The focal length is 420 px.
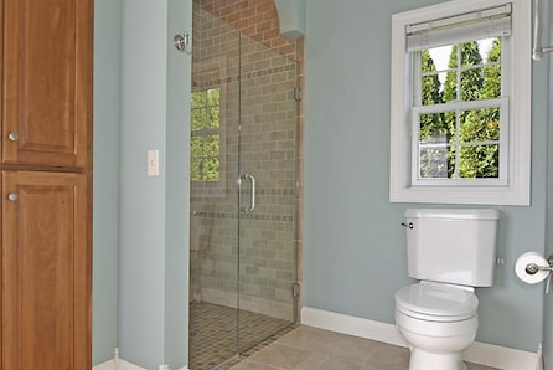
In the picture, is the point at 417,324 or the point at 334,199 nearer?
the point at 417,324

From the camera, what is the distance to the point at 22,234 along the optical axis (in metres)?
1.71

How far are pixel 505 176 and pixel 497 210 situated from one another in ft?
0.65

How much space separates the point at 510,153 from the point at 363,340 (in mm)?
1433

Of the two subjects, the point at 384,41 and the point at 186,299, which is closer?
the point at 186,299

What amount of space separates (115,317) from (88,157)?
2.66 ft

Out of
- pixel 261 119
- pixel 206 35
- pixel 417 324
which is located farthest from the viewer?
pixel 261 119

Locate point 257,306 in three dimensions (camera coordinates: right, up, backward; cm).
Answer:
(-13, -82, -287)

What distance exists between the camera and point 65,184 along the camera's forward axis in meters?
1.87

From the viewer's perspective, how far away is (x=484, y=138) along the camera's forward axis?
8.23 ft

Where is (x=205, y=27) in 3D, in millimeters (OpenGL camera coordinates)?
(-406, 889, -2390)

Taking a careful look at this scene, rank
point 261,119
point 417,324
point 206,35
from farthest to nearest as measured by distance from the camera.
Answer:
1. point 261,119
2. point 206,35
3. point 417,324

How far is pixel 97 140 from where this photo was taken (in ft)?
6.60

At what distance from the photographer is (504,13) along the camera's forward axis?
7.86 ft

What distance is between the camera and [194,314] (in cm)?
224

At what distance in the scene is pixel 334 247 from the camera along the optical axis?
294cm

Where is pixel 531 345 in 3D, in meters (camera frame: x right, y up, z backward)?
(1.37, -0.87, -2.32)

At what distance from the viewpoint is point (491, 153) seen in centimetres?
249

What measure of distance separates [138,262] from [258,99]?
4.39 feet

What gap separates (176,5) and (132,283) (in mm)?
1362

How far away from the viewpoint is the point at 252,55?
9.01 ft

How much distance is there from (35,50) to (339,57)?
1889 millimetres
